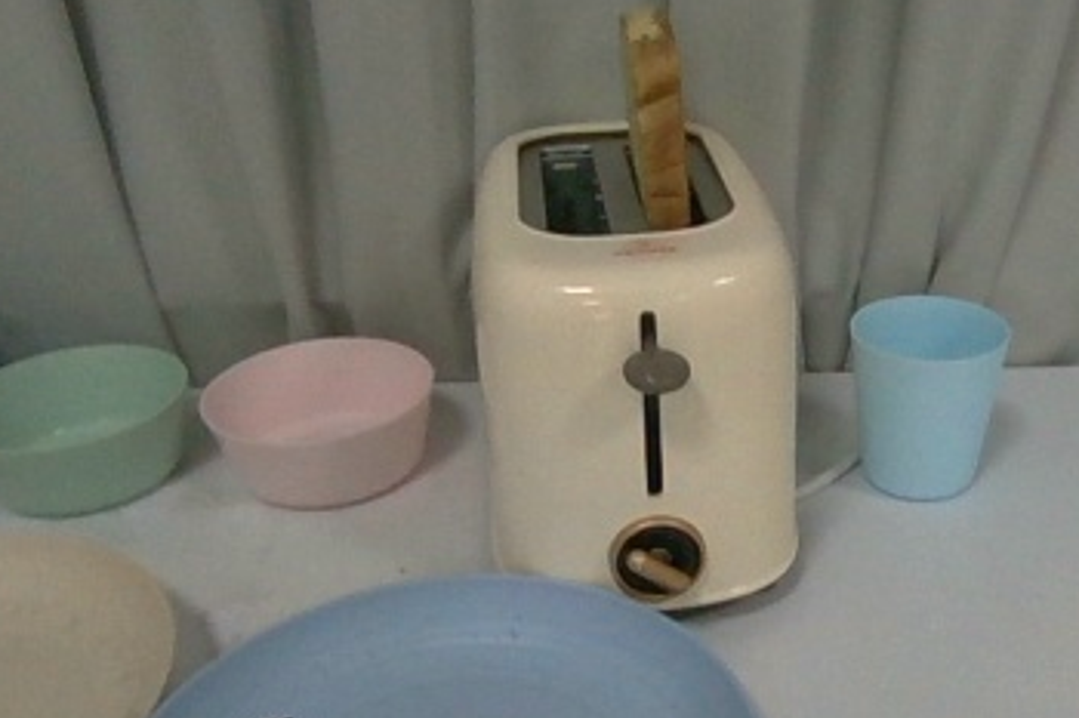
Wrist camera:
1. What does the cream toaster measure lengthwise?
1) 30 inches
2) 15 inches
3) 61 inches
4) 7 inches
4
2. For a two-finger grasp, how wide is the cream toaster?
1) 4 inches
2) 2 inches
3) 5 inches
3
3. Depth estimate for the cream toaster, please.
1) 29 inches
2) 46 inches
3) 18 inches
3
